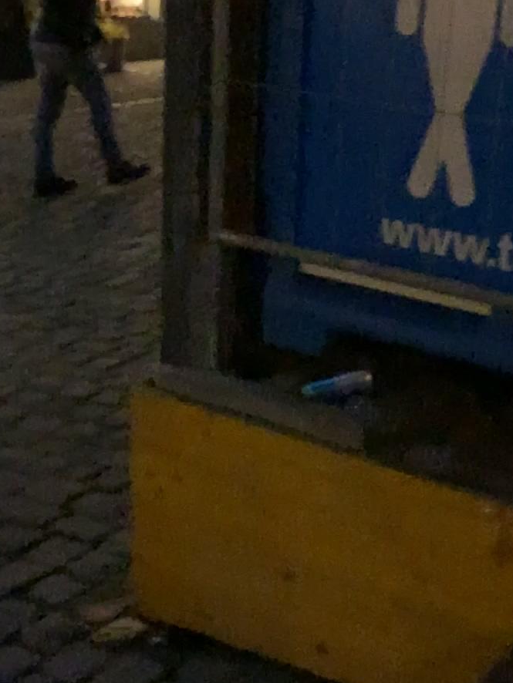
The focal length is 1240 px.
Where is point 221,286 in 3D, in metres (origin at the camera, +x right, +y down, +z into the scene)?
(-0.07, -0.11, 2.53)

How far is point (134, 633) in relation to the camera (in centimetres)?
254

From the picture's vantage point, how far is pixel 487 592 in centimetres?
206

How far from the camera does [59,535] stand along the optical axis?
119 inches

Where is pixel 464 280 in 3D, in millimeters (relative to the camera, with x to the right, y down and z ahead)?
(362, -106, 2141)

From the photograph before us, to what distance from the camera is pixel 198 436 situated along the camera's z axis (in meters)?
2.38

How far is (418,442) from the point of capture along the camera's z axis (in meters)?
2.23

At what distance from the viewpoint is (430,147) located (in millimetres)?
2124

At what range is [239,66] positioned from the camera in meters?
2.43

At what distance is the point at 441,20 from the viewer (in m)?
2.05

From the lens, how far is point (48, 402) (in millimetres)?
3907
